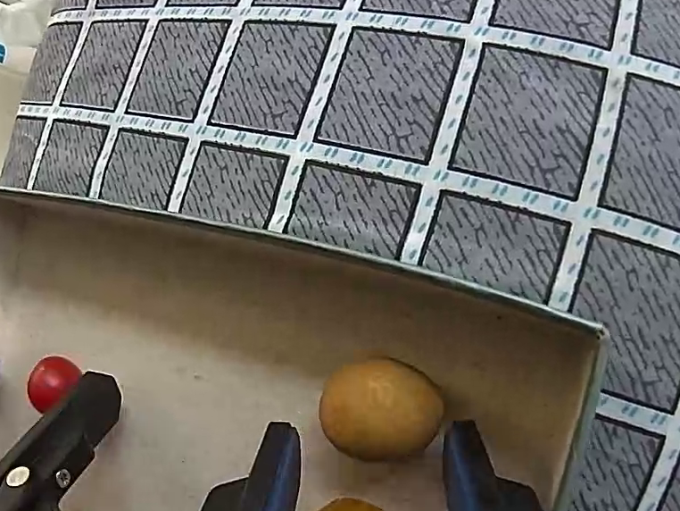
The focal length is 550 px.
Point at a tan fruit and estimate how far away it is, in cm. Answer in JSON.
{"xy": [379, 407], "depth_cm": 11.6}
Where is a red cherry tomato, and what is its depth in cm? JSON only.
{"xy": [52, 379], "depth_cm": 15.6}
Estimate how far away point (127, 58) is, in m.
0.176
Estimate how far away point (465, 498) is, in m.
0.088
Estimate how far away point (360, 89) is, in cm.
14.6
